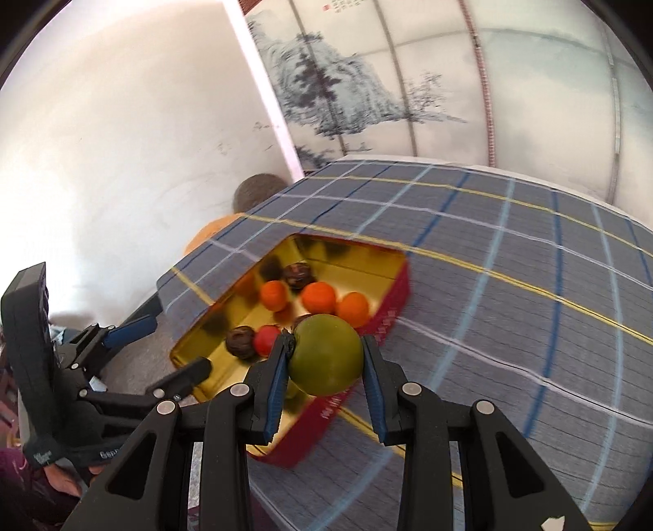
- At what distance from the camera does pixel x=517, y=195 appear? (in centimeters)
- around 35.2 centimeters
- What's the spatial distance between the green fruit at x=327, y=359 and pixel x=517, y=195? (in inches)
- around 18.9 inches
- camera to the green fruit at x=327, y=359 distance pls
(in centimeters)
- around 9.6 centimeters
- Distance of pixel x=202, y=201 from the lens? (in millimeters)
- around 1489 millimeters
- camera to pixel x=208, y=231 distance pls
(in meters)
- around 1.052 meters
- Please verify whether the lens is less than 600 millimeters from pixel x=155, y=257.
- no
